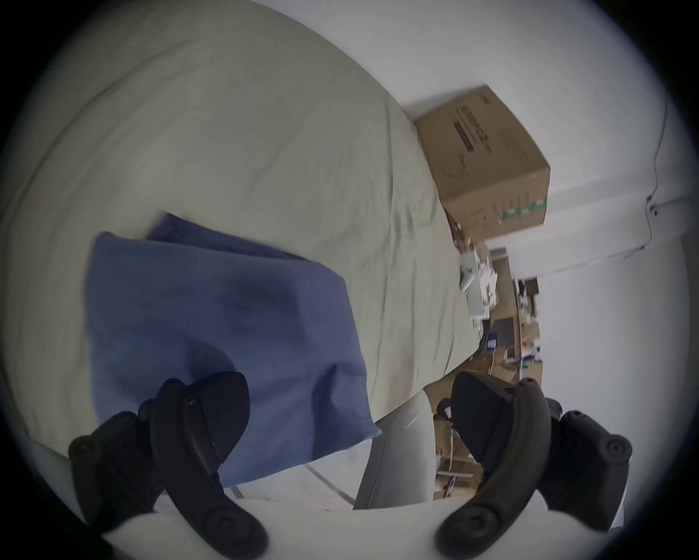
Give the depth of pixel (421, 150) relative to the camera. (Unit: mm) 737
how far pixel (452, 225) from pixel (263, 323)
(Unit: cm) 87
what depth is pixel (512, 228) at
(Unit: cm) 86
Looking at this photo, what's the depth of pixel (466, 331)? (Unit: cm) 67
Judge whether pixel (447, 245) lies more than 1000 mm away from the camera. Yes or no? No
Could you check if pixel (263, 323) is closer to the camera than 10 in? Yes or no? Yes
